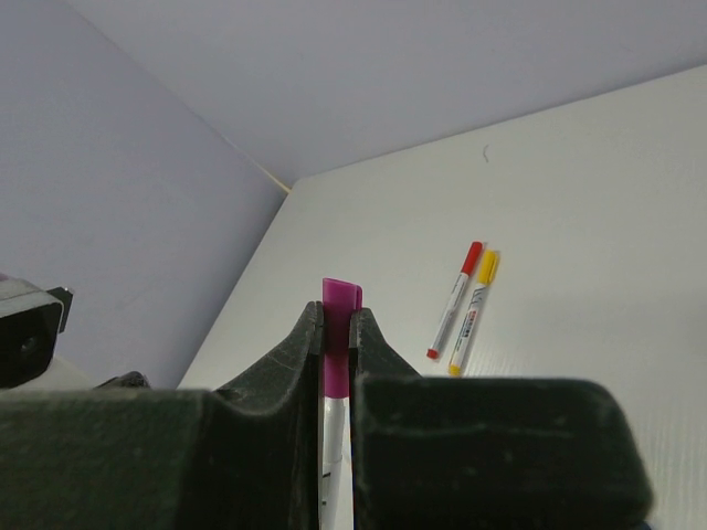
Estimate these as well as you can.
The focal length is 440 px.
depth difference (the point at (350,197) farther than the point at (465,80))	178 mm.
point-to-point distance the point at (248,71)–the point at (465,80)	359 mm.
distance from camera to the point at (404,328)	496 mm.
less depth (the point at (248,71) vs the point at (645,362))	The point at (645,362).
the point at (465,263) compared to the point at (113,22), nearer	The point at (465,263).
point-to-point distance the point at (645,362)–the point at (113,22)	886 mm.
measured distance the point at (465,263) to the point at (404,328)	100 mm.
